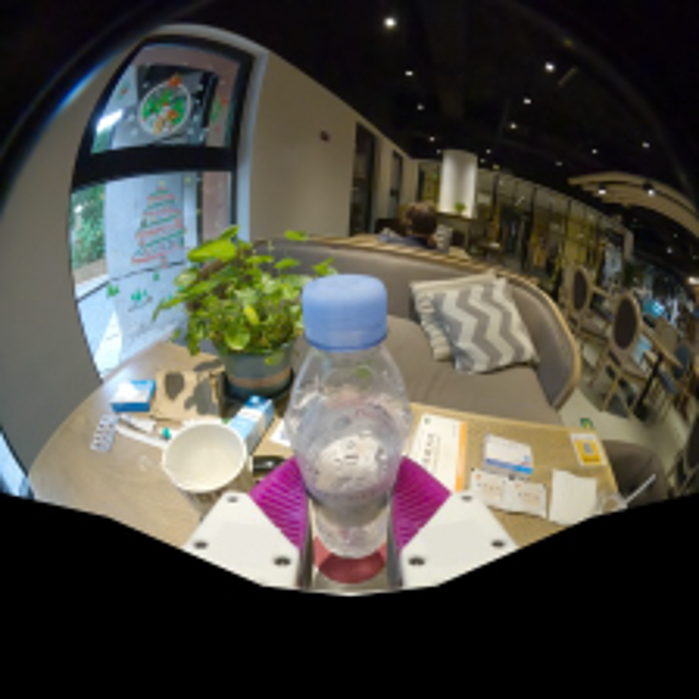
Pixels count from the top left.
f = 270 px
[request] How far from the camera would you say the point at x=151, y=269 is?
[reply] around 1057 mm
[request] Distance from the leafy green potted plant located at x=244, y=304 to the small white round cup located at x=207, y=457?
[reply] around 210 mm
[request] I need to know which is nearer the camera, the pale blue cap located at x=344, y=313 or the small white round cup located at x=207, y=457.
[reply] the pale blue cap
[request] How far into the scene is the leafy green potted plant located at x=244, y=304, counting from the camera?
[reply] around 358 mm
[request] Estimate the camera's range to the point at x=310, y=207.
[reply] around 2258 mm
